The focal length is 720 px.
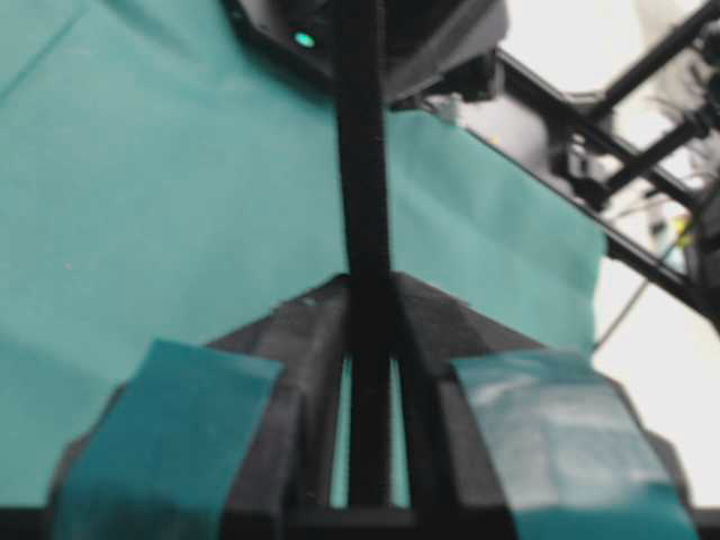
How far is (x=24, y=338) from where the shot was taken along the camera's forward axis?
349 millimetres

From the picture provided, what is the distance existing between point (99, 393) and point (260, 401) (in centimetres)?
30.6

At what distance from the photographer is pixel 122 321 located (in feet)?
1.27

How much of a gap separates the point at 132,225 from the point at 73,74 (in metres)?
0.12

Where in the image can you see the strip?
[366, 169]

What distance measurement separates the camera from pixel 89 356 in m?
0.36

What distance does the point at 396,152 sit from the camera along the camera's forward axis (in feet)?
2.10

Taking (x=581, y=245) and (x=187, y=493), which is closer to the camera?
(x=187, y=493)

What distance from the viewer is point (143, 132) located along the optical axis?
47.5 centimetres

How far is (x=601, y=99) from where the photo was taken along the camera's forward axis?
97.1 centimetres

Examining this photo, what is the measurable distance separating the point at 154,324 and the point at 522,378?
342 mm

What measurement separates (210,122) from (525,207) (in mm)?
344

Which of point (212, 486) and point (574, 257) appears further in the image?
point (574, 257)

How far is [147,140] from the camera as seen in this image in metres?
0.47

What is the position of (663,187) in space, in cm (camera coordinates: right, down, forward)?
(45.2, -11.2, 102.6)

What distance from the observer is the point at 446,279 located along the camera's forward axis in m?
0.58

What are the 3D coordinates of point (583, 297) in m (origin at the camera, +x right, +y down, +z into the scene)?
(0.225, 0.031, 0.685)

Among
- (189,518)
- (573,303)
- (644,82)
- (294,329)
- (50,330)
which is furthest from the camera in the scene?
(644,82)
